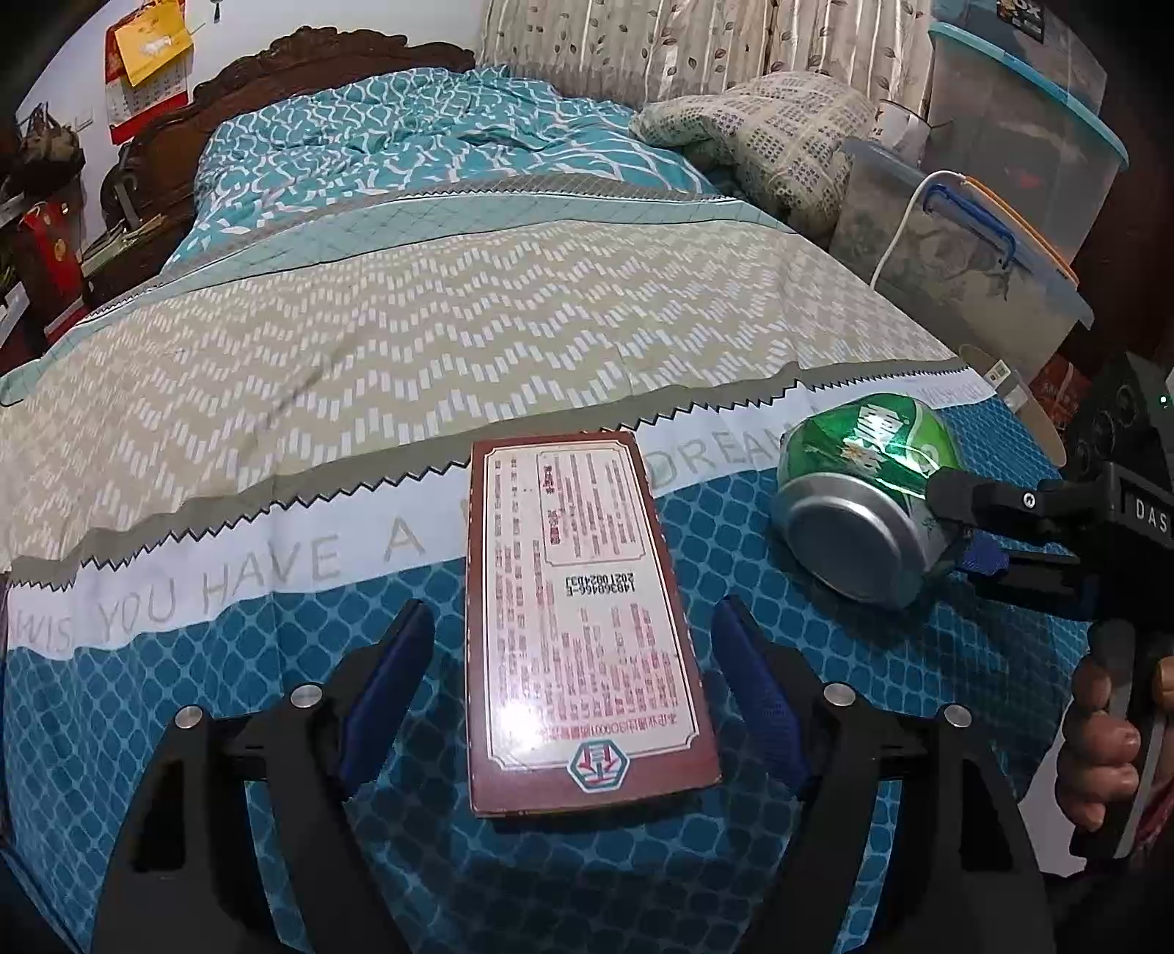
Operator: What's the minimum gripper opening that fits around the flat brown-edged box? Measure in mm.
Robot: 58
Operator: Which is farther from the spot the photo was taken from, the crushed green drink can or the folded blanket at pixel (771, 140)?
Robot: folded blanket
